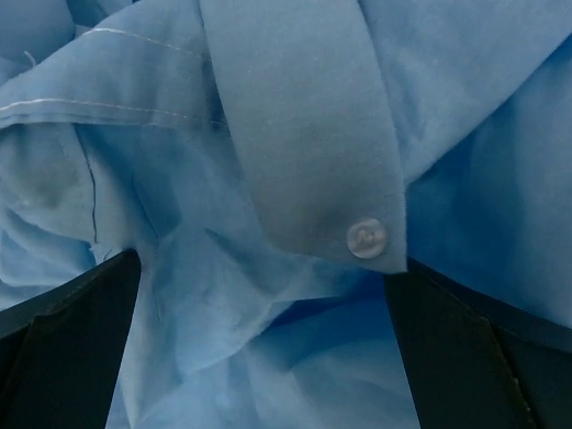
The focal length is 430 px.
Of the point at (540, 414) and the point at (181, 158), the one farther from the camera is the point at (181, 158).
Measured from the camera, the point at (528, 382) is 72 mm away.
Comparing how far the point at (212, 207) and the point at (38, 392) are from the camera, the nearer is the point at (38, 392).
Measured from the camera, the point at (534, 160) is 111 mm away.
